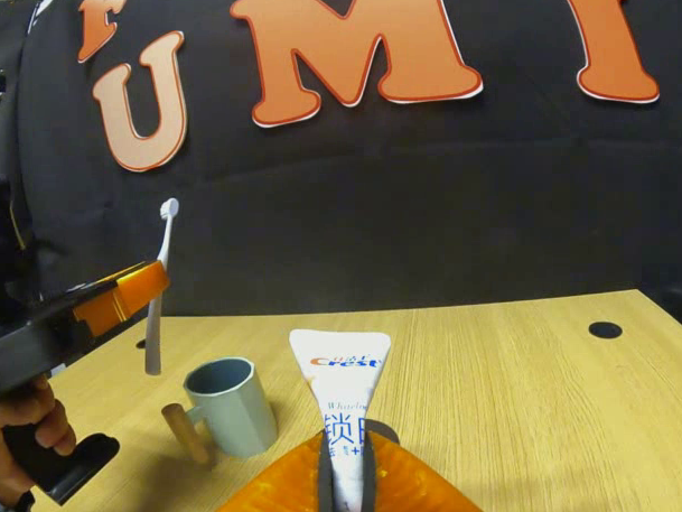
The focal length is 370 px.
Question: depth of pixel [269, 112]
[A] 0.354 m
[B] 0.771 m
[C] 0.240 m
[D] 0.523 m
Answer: [D]

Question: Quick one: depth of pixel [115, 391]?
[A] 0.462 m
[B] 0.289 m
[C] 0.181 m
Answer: [A]

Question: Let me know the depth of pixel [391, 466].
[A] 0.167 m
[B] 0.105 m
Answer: [B]

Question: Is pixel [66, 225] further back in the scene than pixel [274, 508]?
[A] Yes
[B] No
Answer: [A]

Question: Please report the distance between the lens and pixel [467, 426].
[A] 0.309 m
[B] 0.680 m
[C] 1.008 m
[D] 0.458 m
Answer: [A]

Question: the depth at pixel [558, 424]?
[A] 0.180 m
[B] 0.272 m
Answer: [B]

